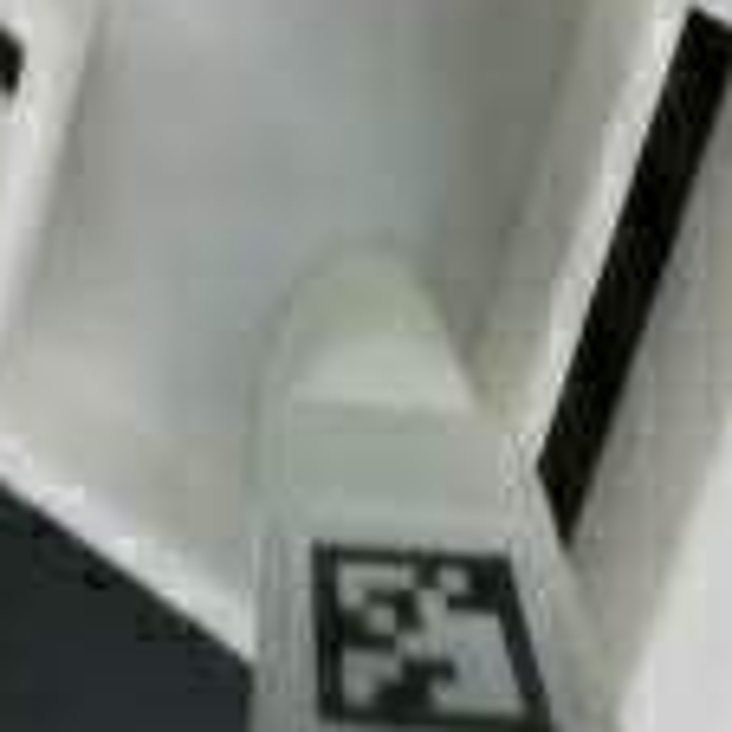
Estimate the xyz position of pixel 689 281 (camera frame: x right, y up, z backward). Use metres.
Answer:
(0.049, 0.007, -0.156)

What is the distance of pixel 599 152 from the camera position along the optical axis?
0.132 m

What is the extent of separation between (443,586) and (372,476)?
0.052ft

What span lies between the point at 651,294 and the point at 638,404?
0.034 feet

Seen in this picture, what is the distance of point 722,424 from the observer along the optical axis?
14.0cm

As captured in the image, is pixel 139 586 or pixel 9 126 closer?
pixel 9 126

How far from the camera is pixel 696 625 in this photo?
142mm

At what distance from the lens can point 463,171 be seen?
155 millimetres

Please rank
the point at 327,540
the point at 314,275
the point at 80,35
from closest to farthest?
the point at 327,540, the point at 80,35, the point at 314,275

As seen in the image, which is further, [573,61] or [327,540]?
[573,61]

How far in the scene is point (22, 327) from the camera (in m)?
0.151

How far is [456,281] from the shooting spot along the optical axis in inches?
6.22

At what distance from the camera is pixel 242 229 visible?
6.05 inches

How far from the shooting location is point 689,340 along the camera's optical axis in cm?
15.2

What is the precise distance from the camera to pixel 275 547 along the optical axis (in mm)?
100

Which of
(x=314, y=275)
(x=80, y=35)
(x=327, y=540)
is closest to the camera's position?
(x=327, y=540)

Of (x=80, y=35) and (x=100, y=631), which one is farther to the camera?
(x=100, y=631)

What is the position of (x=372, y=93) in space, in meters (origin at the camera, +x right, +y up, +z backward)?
(0.001, 0.023, -0.152)

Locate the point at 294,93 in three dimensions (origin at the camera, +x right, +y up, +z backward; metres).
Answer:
(-0.011, 0.023, -0.151)

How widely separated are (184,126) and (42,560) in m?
0.046

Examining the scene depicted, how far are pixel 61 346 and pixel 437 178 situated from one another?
0.058 meters
